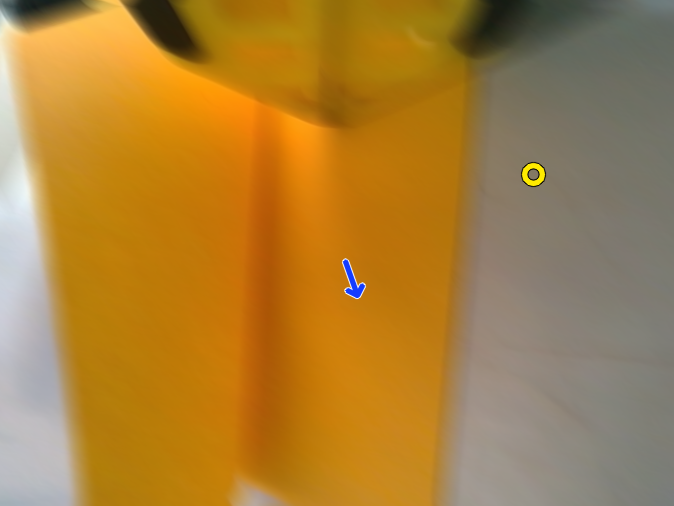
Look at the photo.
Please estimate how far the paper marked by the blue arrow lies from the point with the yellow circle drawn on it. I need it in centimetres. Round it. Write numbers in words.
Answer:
Three centimetres
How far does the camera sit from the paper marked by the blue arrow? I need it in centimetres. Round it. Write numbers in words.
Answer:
Seven centimetres
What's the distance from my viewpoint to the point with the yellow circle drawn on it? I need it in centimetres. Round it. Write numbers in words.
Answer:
Six centimetres
